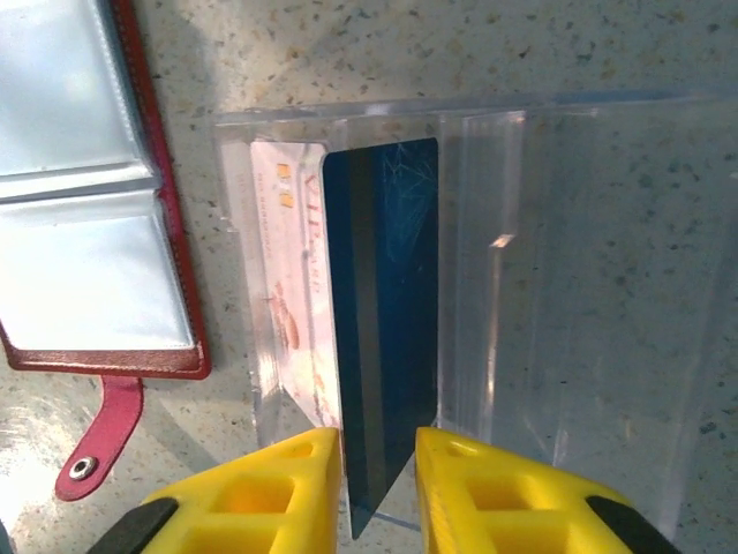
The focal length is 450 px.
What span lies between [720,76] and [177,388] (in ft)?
0.698

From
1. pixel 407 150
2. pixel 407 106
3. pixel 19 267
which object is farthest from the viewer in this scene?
pixel 19 267

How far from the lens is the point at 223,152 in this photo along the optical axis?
0.152 m

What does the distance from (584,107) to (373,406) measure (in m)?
0.096

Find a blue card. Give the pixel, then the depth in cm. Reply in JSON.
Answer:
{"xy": [388, 289], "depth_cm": 10.8}

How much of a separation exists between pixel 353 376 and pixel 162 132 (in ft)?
0.375

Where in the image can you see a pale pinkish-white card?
(288,266)

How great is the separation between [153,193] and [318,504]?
5.09 inches

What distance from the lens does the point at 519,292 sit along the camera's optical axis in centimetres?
14.2

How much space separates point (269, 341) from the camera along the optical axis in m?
0.173

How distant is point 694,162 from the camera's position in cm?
11.9

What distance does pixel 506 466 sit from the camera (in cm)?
7.1

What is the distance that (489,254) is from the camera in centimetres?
14.1

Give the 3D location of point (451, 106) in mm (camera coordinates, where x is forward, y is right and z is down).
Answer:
(129, 23, -50)

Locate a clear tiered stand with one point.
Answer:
(554,289)

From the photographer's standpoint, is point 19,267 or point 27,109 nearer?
point 27,109

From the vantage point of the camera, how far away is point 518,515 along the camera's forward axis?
0.058 metres

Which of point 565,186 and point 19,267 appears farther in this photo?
point 19,267

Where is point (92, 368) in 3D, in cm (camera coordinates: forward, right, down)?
(19.0, -11.8, 3.7)

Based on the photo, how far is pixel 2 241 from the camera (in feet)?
0.578
